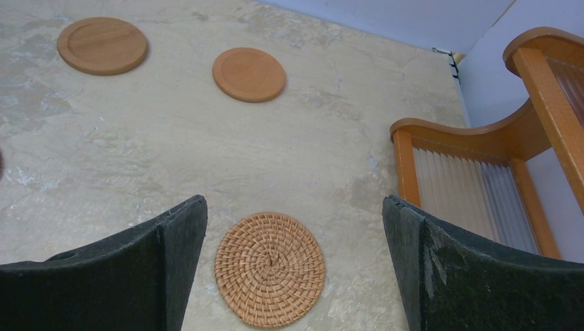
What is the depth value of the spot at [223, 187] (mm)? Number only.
295
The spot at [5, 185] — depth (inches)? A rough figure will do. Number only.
10
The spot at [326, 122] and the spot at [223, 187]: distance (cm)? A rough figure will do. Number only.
15
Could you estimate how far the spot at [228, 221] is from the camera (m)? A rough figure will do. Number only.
0.28
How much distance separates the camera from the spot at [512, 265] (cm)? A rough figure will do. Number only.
6
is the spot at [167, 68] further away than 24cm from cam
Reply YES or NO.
YES
